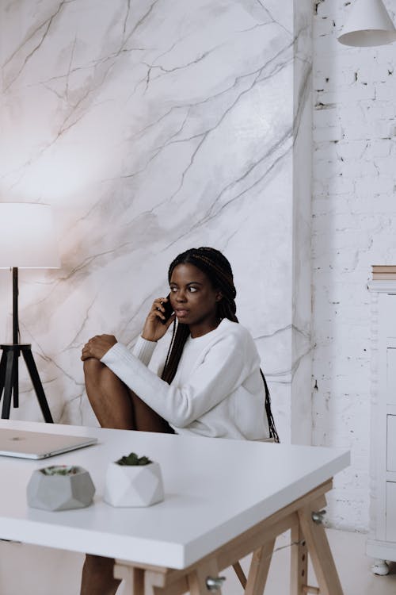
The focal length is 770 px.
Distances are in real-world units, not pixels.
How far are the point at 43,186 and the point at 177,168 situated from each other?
2.40 feet

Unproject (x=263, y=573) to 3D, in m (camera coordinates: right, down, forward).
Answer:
(0.14, 0.58, 1.62)

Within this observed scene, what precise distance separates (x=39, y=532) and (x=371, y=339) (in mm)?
2047

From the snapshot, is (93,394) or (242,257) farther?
(242,257)

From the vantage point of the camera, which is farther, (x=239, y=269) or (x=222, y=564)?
(x=239, y=269)

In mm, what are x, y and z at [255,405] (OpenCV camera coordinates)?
(165, 310, 2215)

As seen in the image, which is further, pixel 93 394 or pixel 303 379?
pixel 303 379

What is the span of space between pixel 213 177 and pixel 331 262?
0.62 m

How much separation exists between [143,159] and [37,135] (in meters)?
0.62

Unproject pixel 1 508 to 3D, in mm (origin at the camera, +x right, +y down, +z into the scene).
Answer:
(-299, 320, 1171)

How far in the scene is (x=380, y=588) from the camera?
2.64 meters

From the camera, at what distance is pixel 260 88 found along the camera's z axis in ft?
10.4

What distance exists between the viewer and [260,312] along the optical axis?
318 centimetres

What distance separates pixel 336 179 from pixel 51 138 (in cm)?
137

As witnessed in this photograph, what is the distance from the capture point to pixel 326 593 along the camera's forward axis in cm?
154

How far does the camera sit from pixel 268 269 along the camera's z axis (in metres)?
3.17

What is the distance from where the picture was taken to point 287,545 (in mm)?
3029

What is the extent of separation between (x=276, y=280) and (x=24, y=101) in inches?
62.2

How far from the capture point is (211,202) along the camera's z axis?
328 centimetres

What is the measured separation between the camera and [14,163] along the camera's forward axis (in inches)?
149

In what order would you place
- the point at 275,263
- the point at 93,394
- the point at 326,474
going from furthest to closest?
the point at 275,263, the point at 93,394, the point at 326,474

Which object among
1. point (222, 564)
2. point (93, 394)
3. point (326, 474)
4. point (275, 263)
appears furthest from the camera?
point (275, 263)

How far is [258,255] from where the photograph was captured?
3.19 meters
